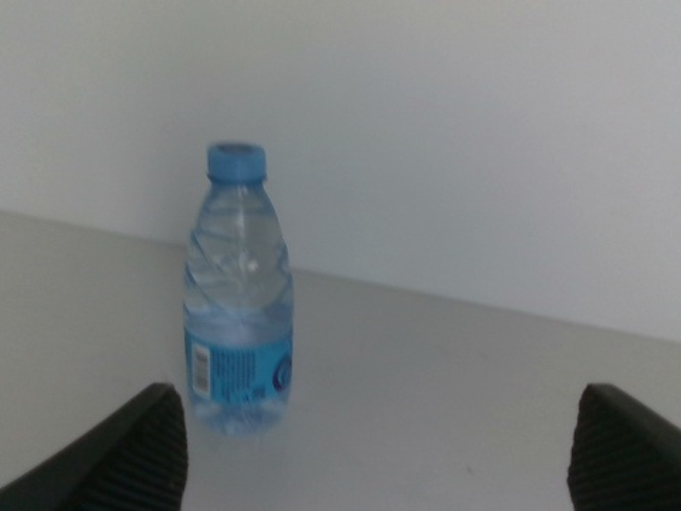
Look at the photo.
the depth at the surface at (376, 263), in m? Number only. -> 0.590
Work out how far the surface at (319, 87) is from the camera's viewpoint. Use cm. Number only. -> 54.3
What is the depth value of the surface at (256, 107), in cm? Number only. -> 56.2
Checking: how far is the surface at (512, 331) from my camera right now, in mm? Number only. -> 538
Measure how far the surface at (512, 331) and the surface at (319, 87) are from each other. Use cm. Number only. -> 26.2
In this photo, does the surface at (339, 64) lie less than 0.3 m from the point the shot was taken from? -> Nope.
